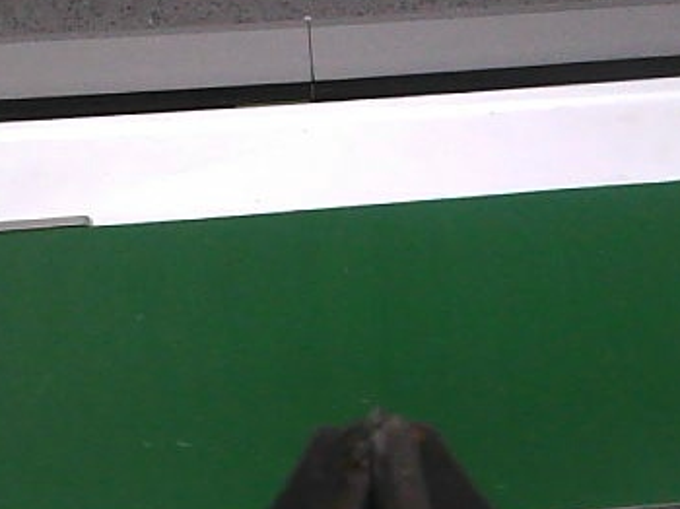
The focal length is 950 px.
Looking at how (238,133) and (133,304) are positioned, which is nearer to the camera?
(133,304)

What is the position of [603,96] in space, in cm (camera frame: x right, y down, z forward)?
(15.2, -9.2, 55.0)

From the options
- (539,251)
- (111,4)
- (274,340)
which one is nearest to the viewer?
(274,340)

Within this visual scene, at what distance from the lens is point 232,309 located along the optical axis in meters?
0.363

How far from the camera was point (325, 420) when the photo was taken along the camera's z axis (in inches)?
12.83

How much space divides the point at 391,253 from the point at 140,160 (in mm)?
204

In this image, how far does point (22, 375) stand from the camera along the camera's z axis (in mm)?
345

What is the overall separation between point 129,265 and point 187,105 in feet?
0.702

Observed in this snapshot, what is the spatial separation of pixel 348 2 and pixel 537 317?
0.770 ft

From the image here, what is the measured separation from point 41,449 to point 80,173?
0.761 ft

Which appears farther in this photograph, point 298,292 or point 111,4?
point 111,4

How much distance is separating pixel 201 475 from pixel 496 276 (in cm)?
13.6

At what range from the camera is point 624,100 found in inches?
21.51

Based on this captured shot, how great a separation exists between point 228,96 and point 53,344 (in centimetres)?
25.3

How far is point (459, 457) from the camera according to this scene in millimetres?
312

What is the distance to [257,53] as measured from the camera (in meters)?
0.542

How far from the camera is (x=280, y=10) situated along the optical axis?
1.683ft

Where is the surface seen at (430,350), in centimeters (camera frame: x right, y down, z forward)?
(3.3, 3.5, 34.5)

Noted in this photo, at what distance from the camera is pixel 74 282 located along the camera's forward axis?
1.233ft

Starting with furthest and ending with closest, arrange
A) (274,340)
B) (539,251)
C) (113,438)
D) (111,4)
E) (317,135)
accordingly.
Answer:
(317,135) > (111,4) > (539,251) > (274,340) > (113,438)

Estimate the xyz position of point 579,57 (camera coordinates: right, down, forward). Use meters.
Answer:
(0.141, -0.116, 0.560)

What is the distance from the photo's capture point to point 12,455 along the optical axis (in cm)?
32.1

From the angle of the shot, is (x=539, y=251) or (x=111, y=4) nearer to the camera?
(x=539, y=251)
